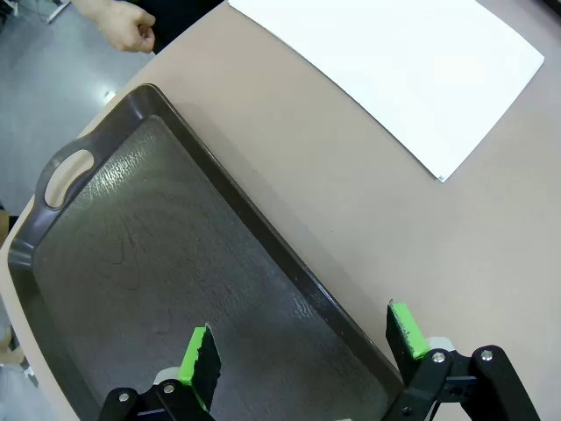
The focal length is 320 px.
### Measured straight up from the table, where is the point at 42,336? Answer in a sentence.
Relative to the table, the height of the point at 42,336 is 2 cm.

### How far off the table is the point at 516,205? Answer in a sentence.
Relative to the table, the height of the point at 516,205 is 0 cm.

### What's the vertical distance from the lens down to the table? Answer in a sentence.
The camera is 24 cm above the table.

